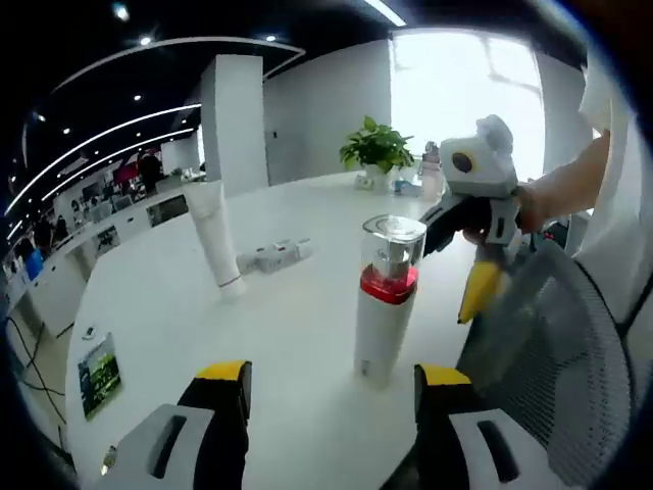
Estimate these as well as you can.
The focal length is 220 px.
depth order the surface at (169,343) vs the white table at pixel (162,305) - farther - the white table at pixel (162,305)
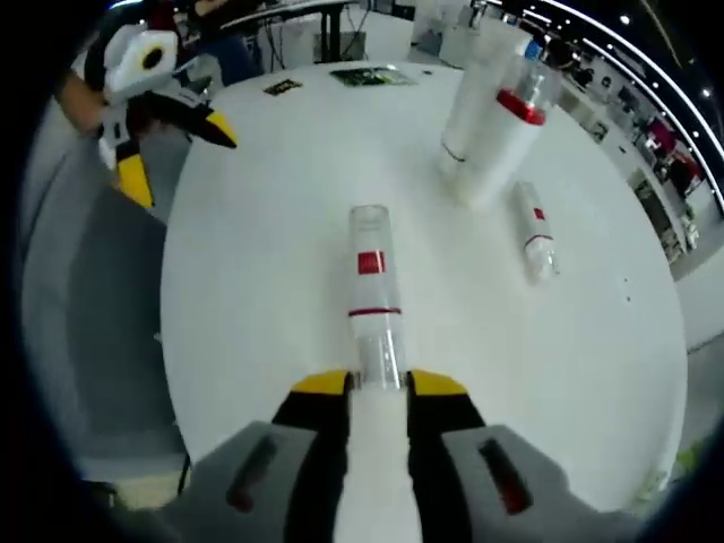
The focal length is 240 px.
depth order the white table at pixel (283,226) vs the red label at pixel (371,263) - farther - the white table
